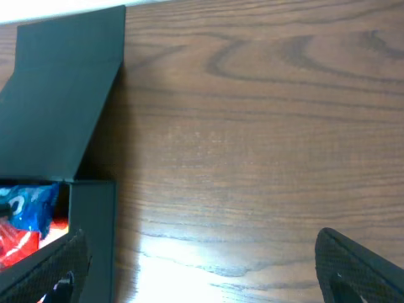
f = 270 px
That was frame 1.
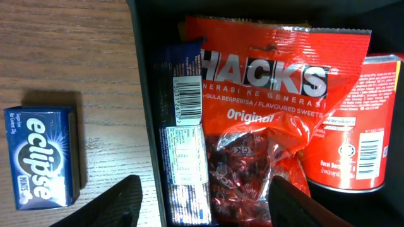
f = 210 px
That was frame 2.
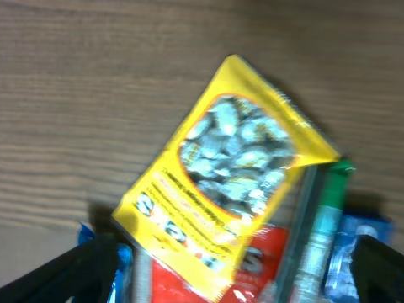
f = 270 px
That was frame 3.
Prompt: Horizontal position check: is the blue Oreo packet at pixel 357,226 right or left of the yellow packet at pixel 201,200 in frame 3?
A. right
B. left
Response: A

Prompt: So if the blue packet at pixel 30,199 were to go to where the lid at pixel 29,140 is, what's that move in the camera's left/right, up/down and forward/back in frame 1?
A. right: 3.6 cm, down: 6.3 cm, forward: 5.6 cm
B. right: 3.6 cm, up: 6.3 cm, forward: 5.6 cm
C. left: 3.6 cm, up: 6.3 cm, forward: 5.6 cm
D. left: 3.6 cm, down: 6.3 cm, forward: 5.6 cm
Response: C

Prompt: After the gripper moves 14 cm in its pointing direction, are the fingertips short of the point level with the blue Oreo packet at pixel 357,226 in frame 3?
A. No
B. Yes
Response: A

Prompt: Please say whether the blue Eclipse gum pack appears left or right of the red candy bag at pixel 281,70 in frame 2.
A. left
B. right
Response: A

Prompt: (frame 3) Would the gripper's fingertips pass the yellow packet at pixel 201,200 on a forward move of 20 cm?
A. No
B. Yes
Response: B

